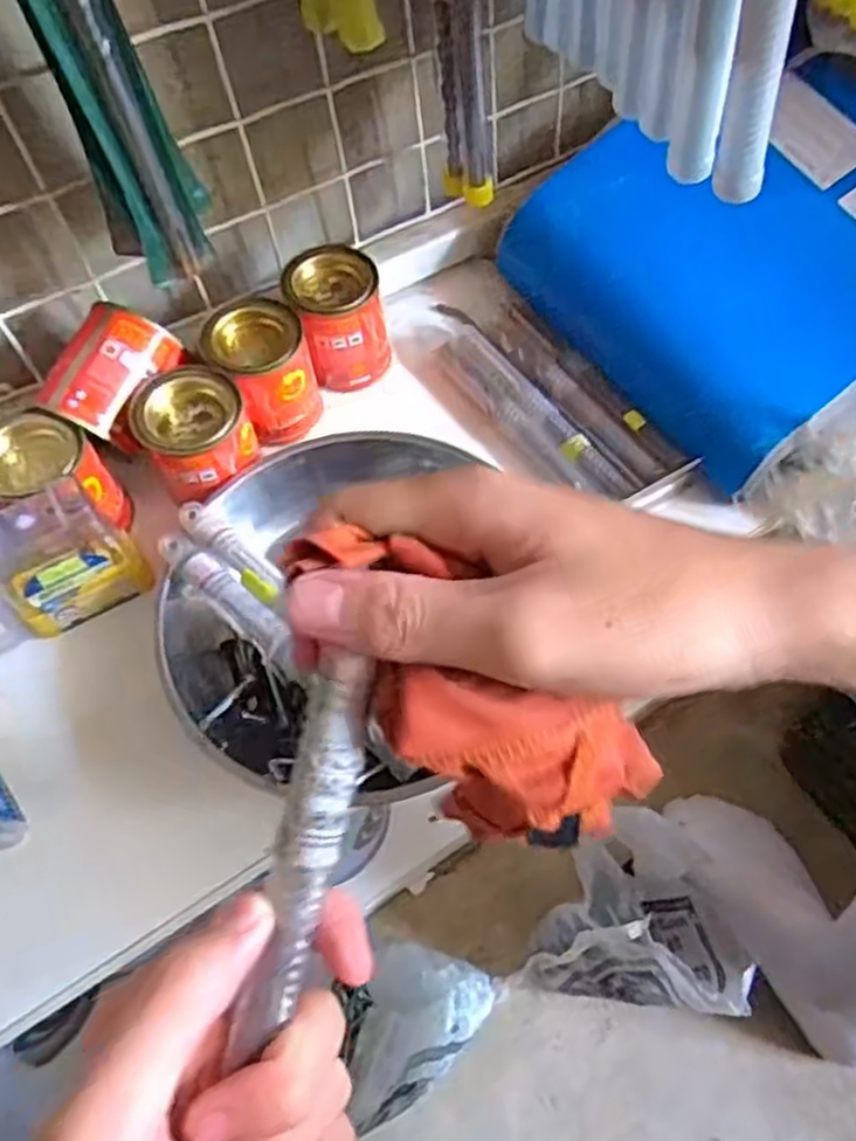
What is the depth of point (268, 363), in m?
0.454
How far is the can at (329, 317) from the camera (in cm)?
49.9
